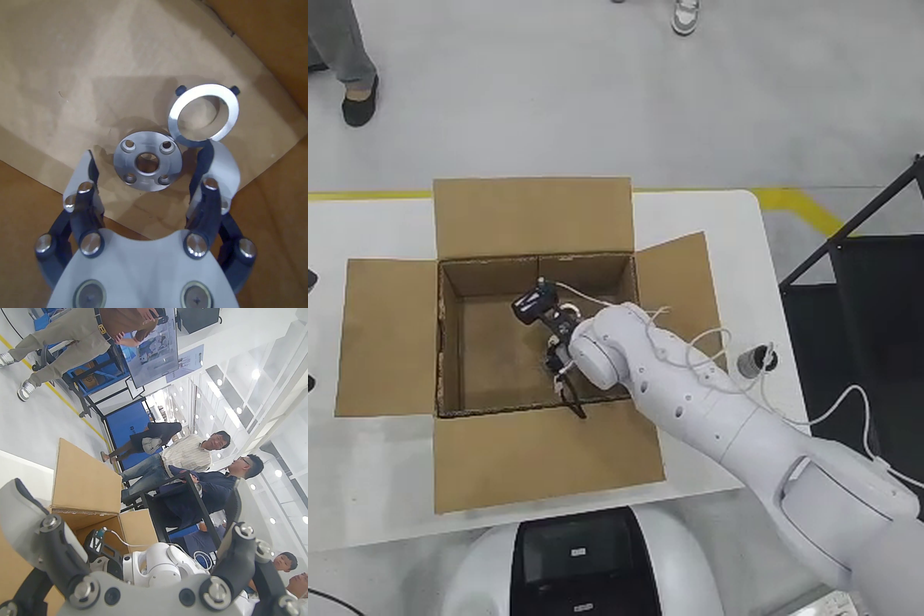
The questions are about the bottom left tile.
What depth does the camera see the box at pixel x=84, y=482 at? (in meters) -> 0.35 m
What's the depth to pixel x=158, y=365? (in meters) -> 2.64 m
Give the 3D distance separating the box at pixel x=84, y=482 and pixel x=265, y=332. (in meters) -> 4.88 m
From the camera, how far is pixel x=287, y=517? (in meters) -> 5.54 m
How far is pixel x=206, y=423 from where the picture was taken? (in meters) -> 6.47 m
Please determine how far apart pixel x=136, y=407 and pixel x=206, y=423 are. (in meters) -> 3.53 m
